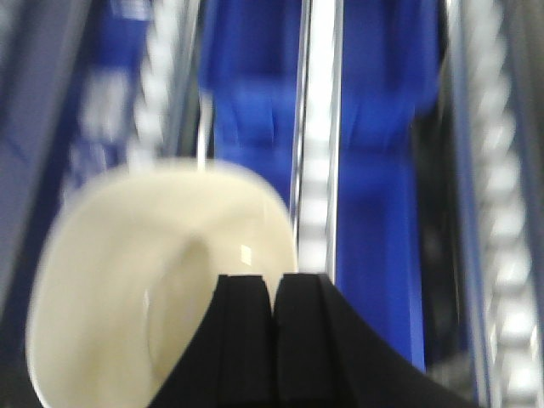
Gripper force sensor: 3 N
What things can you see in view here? A rounded pale object, blue bin-like shapes, light ridged strips, dark gripper fingers
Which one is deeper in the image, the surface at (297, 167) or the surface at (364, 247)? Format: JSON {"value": "surface at (364, 247)"}
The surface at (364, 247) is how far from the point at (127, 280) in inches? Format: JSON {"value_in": 19.9}
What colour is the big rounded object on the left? Cream
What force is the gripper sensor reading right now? 3 N
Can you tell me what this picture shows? A blurry close view of a rounded cream-coloured object beside blue bin-like shapes and pale ridged strips, with dark gripper fingers at the bottom edge.
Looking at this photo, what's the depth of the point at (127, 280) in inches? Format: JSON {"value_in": 12.3}
